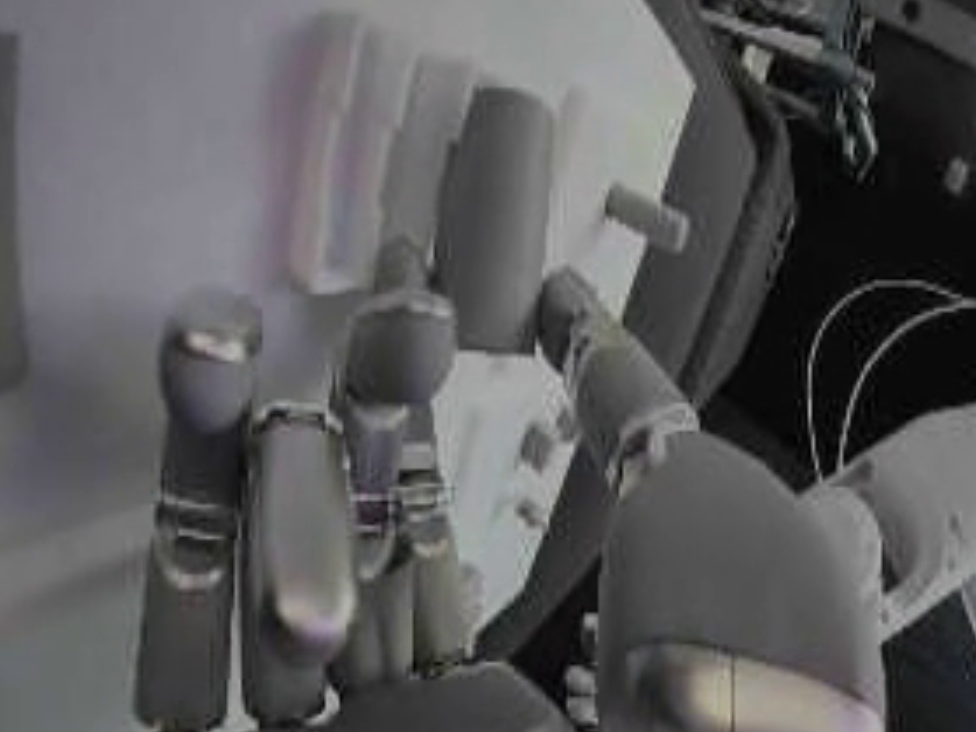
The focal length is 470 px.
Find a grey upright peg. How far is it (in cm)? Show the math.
Position in the image: (488, 211)
Endpoints: (438, 212), (546, 224)
Span in the image = sqrt((546 - 438)^2 + (224 - 212)^2) = 109 px
Actual span ≈ 3.1 cm
Distance from the camera = focal length * actual span / span in the image = 470 * 3.1 / 109 = 13.4 cm
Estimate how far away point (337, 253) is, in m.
0.117
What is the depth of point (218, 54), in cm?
7.9
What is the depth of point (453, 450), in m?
0.216
